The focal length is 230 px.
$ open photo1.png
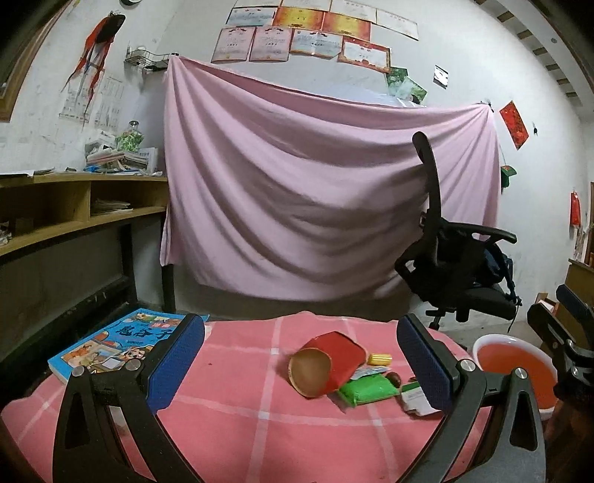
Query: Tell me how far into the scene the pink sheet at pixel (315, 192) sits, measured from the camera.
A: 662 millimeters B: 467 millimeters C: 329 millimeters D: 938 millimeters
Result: D
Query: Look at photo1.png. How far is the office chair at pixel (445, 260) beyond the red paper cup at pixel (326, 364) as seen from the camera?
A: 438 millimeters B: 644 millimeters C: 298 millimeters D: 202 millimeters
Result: A
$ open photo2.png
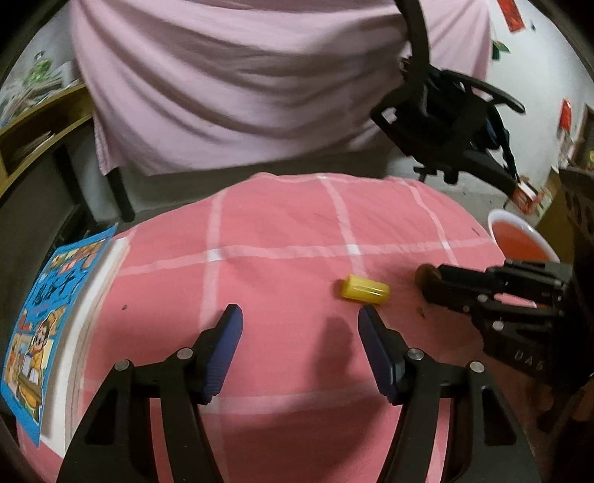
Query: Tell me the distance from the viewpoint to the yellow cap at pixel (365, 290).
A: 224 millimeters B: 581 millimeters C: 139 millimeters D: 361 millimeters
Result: C
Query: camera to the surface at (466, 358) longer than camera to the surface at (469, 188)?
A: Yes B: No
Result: B
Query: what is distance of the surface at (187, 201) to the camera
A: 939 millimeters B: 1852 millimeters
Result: A
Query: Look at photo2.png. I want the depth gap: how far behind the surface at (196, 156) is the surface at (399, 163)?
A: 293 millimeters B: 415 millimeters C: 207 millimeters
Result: A
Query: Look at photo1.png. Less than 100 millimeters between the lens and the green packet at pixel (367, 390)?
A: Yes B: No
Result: B
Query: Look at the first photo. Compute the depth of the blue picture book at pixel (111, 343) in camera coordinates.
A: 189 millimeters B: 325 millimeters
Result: A
